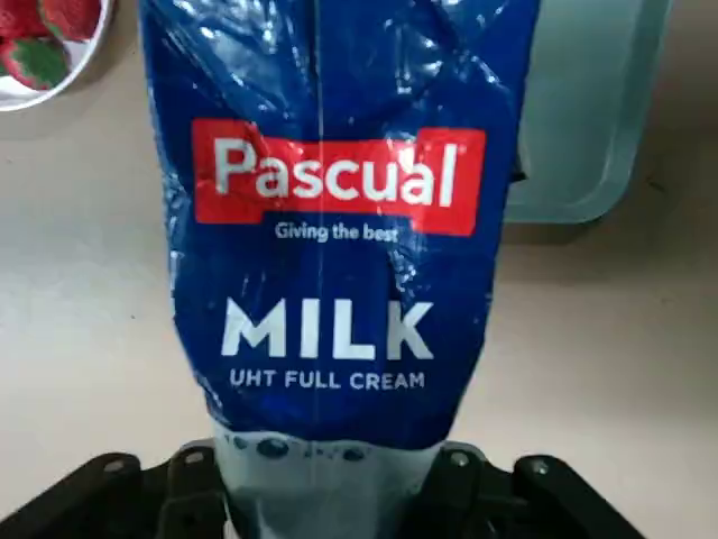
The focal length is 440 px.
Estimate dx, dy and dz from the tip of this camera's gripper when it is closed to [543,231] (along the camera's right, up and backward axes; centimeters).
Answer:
(13.8, 8.2, -15.3)

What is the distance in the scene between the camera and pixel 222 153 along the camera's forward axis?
0.07 meters

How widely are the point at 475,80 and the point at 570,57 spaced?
25.0 centimetres

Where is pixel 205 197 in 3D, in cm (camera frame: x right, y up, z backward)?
(-2.6, 1.3, -7.2)

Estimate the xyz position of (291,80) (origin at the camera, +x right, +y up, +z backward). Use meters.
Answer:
(-0.011, 0.030, -0.067)

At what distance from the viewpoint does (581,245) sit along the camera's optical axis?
1.017 ft

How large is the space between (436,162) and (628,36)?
272 millimetres

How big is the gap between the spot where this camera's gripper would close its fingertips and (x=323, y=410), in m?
0.08

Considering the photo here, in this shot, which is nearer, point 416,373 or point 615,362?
point 416,373

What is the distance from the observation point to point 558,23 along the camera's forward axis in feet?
0.85

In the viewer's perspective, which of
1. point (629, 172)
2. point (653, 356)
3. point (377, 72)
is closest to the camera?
point (377, 72)

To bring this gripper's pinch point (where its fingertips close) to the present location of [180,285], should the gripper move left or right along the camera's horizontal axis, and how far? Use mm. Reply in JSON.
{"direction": "left", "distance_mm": 23}

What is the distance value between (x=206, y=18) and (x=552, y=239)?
0.29 meters

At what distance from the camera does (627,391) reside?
344mm

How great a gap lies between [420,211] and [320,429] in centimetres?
4.4

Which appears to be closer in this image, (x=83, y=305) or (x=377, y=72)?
(x=377, y=72)

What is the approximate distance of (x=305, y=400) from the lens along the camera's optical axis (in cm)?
8.1

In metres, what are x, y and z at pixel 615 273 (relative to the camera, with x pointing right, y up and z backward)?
(0.185, 0.002, -0.315)

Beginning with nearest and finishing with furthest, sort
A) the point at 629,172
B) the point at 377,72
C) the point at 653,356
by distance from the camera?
the point at 377,72 → the point at 629,172 → the point at 653,356

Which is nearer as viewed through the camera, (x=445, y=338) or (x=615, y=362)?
(x=445, y=338)

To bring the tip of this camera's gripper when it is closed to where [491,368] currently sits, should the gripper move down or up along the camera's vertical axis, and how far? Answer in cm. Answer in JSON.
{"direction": "down", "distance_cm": 2.3}

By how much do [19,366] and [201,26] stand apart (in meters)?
0.42

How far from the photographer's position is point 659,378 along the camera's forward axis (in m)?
0.34

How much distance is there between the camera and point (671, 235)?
0.30 metres

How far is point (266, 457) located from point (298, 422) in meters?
0.01

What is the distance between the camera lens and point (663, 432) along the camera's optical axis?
35.4cm

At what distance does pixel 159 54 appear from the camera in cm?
6.7
